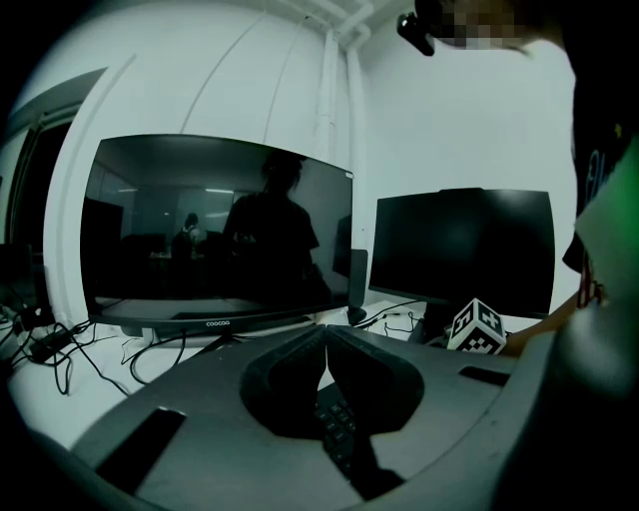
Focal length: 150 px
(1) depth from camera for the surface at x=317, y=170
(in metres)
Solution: The depth is 0.323 m.
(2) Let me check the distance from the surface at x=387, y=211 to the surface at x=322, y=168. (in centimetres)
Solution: Approximately 27.1 cm.
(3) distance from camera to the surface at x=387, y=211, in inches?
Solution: Depth: 18.8 in.
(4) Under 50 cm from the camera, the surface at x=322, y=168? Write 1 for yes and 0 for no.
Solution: 1
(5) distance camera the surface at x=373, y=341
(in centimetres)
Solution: About 7.0 cm.
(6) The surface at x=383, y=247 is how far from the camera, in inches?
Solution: 18.9 in.
